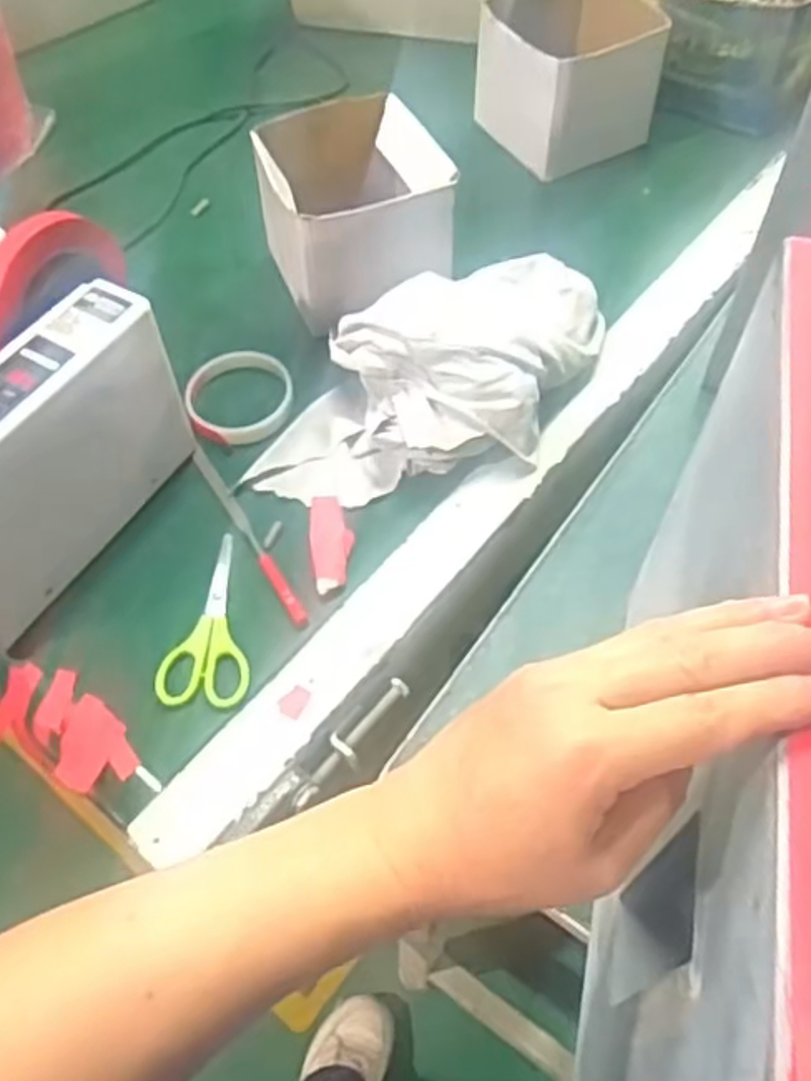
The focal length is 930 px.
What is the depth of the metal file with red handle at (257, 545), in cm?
65.8
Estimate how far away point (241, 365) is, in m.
0.716
